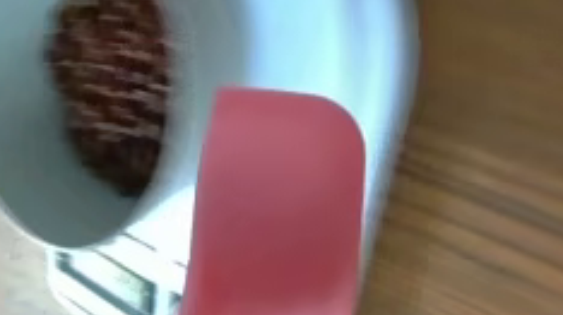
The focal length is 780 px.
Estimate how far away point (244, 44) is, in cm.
25.2
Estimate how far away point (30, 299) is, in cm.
43.1
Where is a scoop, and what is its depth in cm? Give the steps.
Pixel: (270, 296)
Opposite edges: (194, 239), (356, 264)
Size in the image = √((356 - 194)² + (264 - 239)²) = 164 px
True size ≈ 2.5 cm
Depth = focal length × true size / size in the image = 780 × 2.5 / 164 = 11.9 cm
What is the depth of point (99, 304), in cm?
36.4
